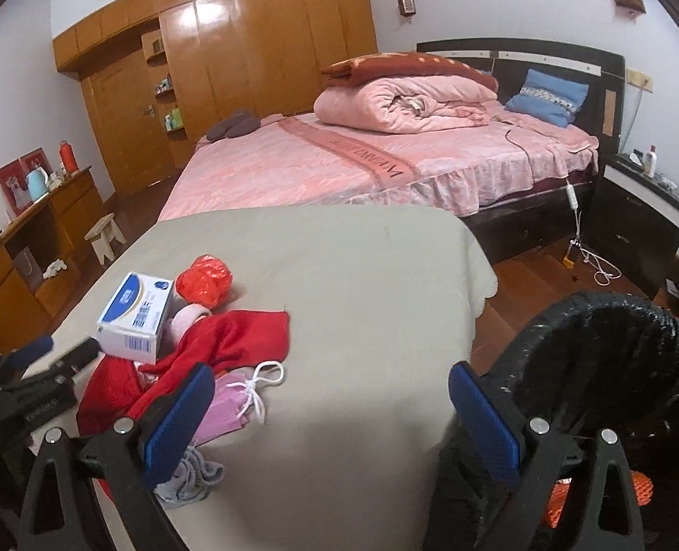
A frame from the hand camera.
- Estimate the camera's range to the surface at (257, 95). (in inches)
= 100.7
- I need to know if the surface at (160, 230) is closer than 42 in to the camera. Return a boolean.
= True
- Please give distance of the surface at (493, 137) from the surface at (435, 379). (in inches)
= 42.8
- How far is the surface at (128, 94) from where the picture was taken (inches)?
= 89.3
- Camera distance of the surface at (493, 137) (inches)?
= 36.2
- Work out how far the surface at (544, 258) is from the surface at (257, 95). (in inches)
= 116.5
